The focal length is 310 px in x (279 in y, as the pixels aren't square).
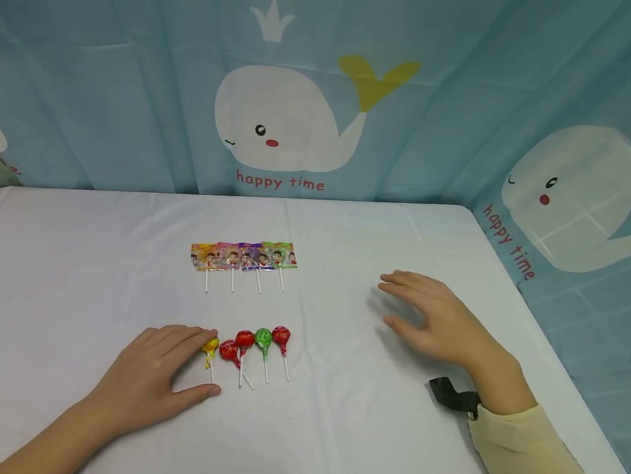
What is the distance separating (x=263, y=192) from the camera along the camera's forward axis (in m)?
0.64

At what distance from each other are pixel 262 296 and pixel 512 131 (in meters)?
0.55

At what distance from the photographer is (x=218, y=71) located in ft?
1.43

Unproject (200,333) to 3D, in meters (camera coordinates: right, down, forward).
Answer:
(-0.156, 0.146, 0.403)

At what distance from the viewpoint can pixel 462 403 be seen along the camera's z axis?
0.41m

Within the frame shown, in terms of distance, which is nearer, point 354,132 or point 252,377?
point 252,377

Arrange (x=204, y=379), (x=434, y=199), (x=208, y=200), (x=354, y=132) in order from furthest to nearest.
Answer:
(x=434, y=199), (x=208, y=200), (x=354, y=132), (x=204, y=379)

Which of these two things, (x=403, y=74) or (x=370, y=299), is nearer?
(x=403, y=74)

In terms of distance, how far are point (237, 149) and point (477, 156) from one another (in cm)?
47.8

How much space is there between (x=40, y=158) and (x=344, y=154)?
0.54m

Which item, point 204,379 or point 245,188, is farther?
point 245,188

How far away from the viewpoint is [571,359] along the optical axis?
521 mm

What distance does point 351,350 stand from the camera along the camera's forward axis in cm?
46.9

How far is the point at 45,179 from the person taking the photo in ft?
1.78

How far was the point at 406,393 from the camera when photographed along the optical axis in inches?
17.60

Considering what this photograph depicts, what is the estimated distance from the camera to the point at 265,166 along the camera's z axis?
0.59 metres

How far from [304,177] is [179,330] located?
15.26 inches

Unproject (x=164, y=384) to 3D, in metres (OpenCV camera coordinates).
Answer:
(-0.175, 0.190, 0.339)

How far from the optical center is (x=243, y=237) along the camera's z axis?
22.42 inches

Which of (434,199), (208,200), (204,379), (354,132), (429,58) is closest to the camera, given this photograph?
(204,379)

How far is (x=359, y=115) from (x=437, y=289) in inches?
12.67

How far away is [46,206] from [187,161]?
0.29m

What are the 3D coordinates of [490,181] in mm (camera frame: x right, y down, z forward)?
(364, -130, 681)
